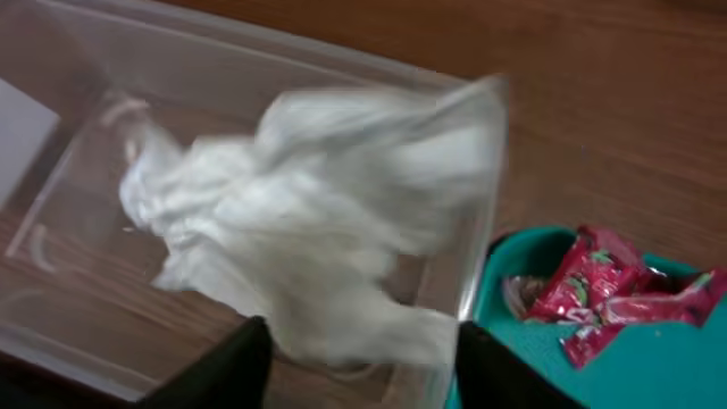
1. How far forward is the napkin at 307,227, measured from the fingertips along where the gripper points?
Around 13.8 centimeters to go.
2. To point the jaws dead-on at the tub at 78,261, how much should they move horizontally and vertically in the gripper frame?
The in-plane displacement from the gripper axis to the tub at 78,261 amounts to 21.2 centimeters to the left and 8.5 centimeters down.
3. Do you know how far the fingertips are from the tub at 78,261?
I estimate 27.6 centimeters.
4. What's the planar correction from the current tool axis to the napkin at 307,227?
Shift 3.7 centimeters to the left and 4.6 centimeters down.
